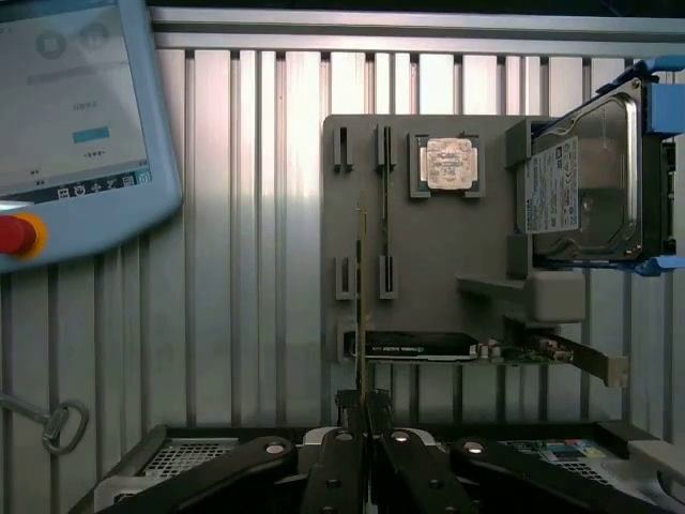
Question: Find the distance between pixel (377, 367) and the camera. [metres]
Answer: 0.38 metres

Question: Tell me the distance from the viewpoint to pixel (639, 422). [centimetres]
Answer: 39 centimetres

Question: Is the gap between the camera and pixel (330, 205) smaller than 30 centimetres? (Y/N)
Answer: N

